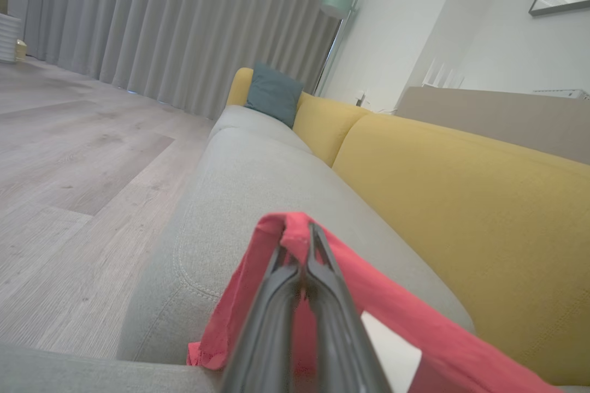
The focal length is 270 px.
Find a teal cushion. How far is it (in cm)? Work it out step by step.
Pixel: (275, 89)
Edge pixels: (251, 83), (296, 105)
Apparent size = √((296 - 251)² + (105 - 83)²) = 50 px
Physical size ≈ 43.5 cm
Depth = focal length × physical size / apparent size = 270 × 43.5 / 50 = 234.9 cm
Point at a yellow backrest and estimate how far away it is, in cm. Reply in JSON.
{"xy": [525, 222], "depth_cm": 49.9}
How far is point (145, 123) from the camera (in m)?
2.001
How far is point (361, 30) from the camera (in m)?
2.447
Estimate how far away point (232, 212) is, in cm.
45.3
